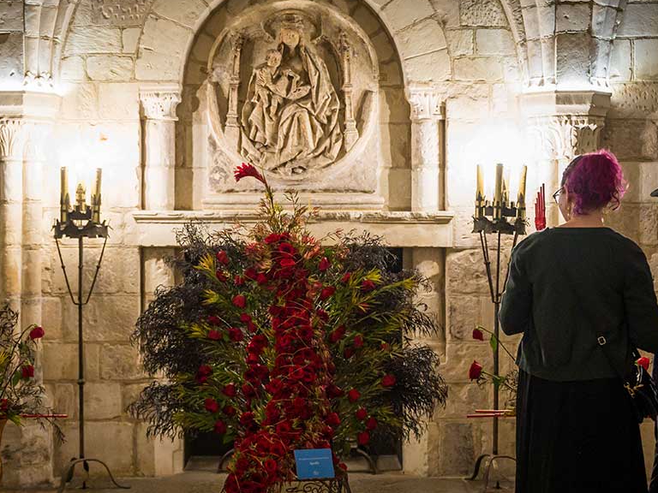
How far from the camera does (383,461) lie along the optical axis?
7018mm

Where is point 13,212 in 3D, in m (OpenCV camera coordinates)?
(-1.96, -0.21, 6.43)

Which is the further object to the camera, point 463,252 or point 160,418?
point 463,252

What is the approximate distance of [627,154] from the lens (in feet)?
22.1

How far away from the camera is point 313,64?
6.95 metres

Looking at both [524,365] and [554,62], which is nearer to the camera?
[524,365]

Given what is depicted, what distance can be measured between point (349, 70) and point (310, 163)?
67 centimetres

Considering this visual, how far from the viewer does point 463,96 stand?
6787 millimetres

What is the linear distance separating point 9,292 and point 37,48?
1.51m

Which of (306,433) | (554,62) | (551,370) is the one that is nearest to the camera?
(551,370)

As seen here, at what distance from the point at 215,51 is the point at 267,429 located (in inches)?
138

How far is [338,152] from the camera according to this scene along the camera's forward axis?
6950 millimetres

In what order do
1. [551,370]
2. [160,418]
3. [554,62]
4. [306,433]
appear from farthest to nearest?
[554,62]
[160,418]
[306,433]
[551,370]

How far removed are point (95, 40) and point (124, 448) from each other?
103 inches

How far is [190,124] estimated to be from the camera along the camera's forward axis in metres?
6.92

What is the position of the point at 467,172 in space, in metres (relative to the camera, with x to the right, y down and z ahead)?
(0.89, -0.47, 6.78)

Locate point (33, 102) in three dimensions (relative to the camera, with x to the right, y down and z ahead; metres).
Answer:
(-1.80, -0.88, 6.38)

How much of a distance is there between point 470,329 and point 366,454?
41.0 inches

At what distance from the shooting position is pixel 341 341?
4437 mm

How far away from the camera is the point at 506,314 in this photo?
344 centimetres

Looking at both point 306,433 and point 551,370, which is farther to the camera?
point 306,433

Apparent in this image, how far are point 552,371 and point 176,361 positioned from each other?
2172 millimetres

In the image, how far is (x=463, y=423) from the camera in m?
6.72
